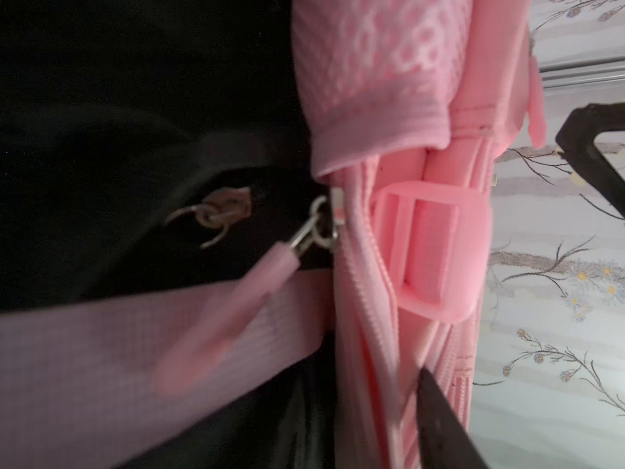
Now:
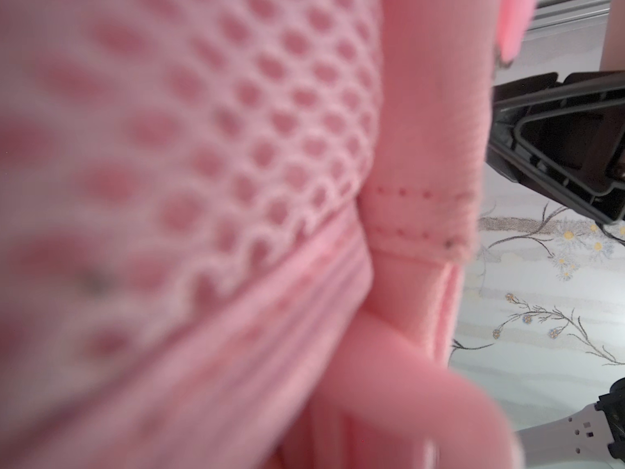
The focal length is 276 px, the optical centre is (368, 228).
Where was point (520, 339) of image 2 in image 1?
[531, 379]
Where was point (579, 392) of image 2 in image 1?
[590, 443]
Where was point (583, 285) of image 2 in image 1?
[596, 328]
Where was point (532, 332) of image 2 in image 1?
[544, 373]
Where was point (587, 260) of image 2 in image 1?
[600, 303]
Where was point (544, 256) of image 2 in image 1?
[557, 295]
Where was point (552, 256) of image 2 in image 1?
[565, 296]
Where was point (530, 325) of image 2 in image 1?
[541, 365]
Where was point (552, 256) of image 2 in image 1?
[565, 295]
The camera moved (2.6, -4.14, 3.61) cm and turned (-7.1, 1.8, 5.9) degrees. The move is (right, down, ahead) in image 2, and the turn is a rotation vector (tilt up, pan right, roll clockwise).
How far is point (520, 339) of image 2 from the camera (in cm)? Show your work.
Same point in image 1: (531, 379)
Lens distortion: small, but non-square pixels can throw off triangulation
Estimated depth ≈ 69.3 cm
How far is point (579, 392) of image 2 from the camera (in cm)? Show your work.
Same point in image 1: (590, 443)
Lens distortion: small, but non-square pixels can throw off triangulation
Estimated depth ≈ 65.6 cm
